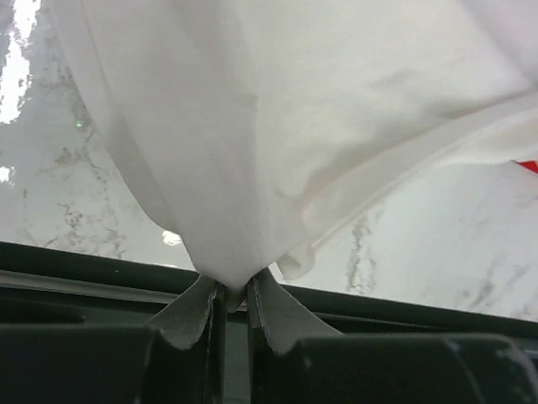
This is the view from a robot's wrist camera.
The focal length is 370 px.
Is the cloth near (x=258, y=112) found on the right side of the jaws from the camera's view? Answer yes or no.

Yes

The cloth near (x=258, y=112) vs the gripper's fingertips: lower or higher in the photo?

Higher

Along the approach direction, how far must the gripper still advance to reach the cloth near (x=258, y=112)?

7 centimeters

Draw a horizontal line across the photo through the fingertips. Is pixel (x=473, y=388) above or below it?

Below

